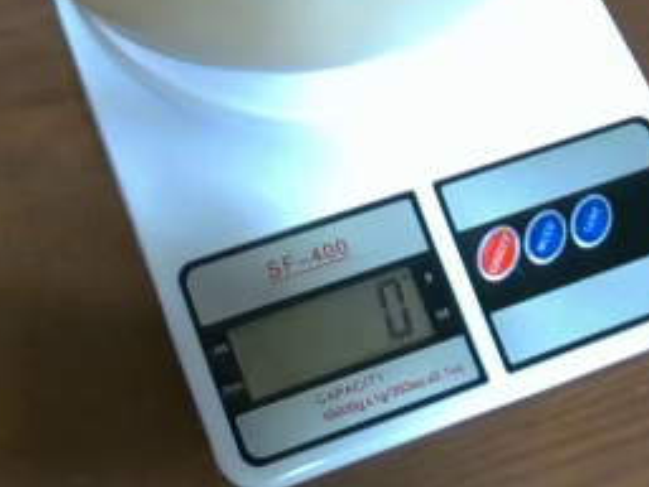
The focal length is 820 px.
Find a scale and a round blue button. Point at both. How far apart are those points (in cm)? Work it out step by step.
Scale: at (425, 235), depth ≈ 22.1 cm
Round blue button: at (594, 210), depth ≈ 22.6 cm
Offset in the image plane ≈ 4.8 cm
Depth offset = 22.6 - 22.1 = 0.5 cm
Distance = sqrt(offset in the image plane^2 + depth offset^2) = sqrt(4.8^2 + 0.5^2) = 4.8 cm
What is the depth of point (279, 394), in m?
0.21
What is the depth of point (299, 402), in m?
0.21
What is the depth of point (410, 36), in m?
0.18
